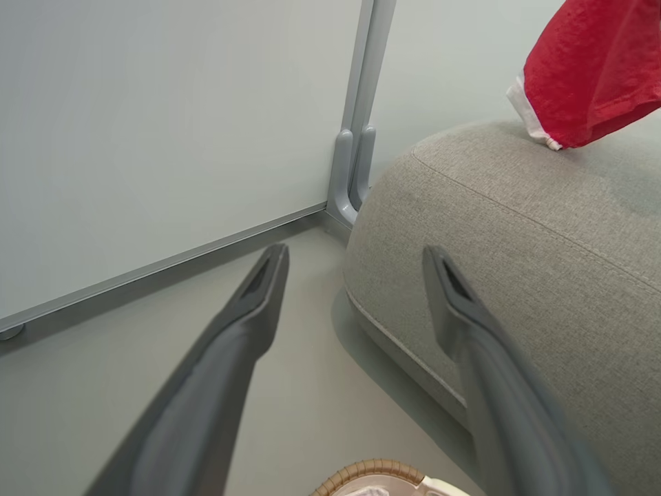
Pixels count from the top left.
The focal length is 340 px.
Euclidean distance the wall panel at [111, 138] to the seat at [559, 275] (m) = 0.475
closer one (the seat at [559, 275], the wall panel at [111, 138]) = seat
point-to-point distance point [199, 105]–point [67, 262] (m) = 0.257
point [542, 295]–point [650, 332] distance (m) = 0.076
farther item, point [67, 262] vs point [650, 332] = point [67, 262]
